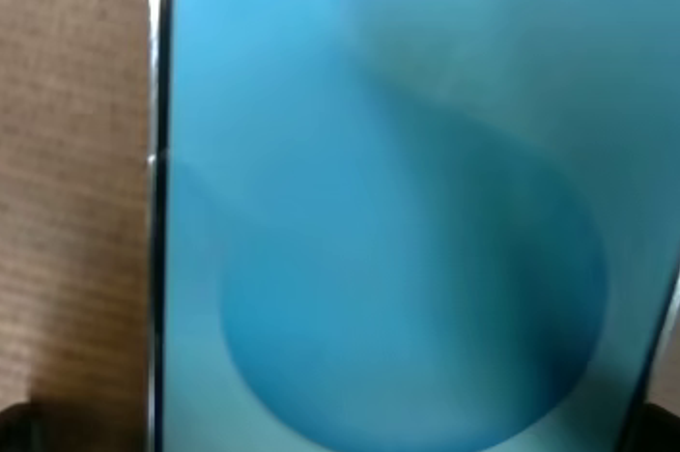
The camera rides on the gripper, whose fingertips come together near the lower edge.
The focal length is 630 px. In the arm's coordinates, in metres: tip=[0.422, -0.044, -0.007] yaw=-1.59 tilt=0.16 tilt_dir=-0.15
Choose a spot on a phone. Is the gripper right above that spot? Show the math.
Phone: pixel (458, 39)
Going straight down, the gripper lands at: (334, 437)
Offset right in the picture ≈ 0.013 m
Offset up in the picture ≈ 0.058 m
Picture right, in the arm's axes = (cos(yaw), sin(yaw)) = (cos(-1.59), sin(-1.59)) = (-0.019, -1.000)
Picture up, in the arm's axes = (-sin(yaw), cos(yaw)) = (1.000, -0.019)
Move = offset right * picture right + offset up * picture up = 0.013 * (-0.019, -1.000) + 0.058 * (1.000, -0.019) = (0.058, -0.014) m
New position = tip + move = (0.422, -0.044) + (0.058, -0.014) = (0.480, -0.058) m
Distance to move = sqrt(0.058^2 + (-0.014)^2) = 0.060 m
Lined up (within 0.02 m)? 0.060 >= 0.02, so no
